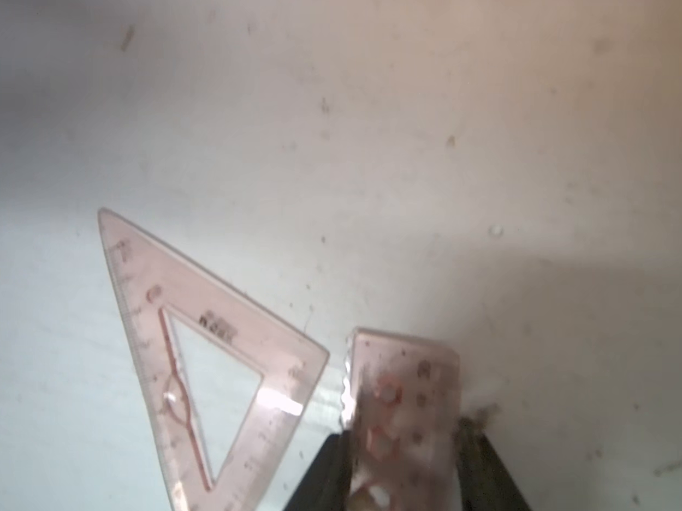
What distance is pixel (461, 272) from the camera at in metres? ~0.091 meters.
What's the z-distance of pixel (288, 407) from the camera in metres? ~0.111 meters.
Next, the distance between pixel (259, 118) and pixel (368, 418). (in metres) ~0.083 meters.
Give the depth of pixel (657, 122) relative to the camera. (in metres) ~0.074 meters.
